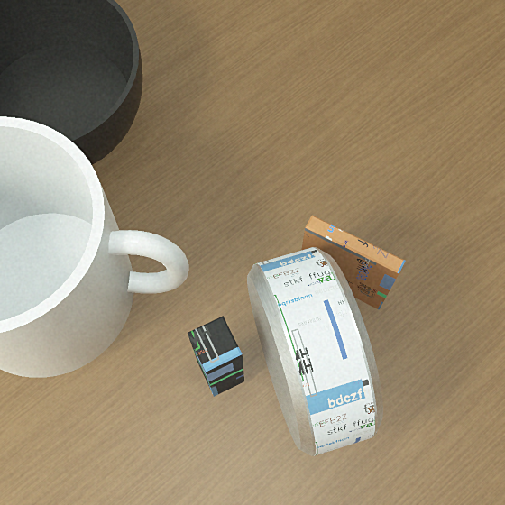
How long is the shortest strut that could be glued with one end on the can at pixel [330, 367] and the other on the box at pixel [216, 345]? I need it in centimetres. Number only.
1.2
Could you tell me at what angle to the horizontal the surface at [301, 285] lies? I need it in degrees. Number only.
24
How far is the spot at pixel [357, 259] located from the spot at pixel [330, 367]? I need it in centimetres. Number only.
6.6
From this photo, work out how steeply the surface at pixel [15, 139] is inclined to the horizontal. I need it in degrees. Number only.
90
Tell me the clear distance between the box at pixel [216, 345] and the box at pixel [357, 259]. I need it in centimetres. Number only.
5.4
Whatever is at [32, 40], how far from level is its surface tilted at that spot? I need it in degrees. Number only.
66
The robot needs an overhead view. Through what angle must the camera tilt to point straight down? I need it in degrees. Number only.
21
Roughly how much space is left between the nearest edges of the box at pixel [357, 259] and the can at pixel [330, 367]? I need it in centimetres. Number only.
0.5
